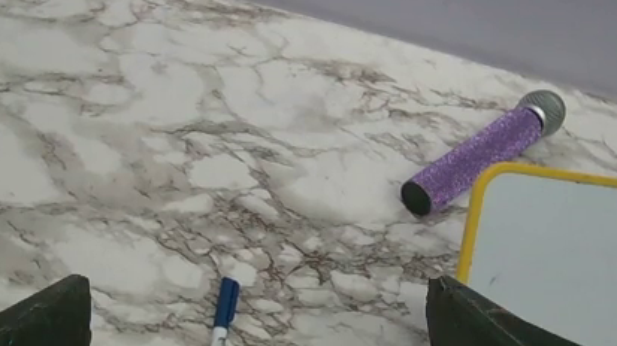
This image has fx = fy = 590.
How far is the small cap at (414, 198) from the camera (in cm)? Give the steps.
Actual size ≈ 3.3 cm
Endpoints: (402, 186), (428, 212)
Size in the image = sqrt((428 - 402)^2 + (212 - 186)^2) = 37 px
Distance = focal length * actual size / size in the image = 590 * 3.3 / 37 = 52.6 cm
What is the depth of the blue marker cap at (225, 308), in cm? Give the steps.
Actual size ≈ 3.6 cm
Endpoints: (222, 325), (232, 278)
Size in the image = sqrt((232 - 222)^2 + (325 - 278)^2) = 48 px
Distance = focal length * actual size / size in the image = 590 * 3.6 / 48 = 44.2 cm
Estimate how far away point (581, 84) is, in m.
0.725
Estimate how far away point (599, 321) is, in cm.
36.7
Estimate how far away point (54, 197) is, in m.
0.444
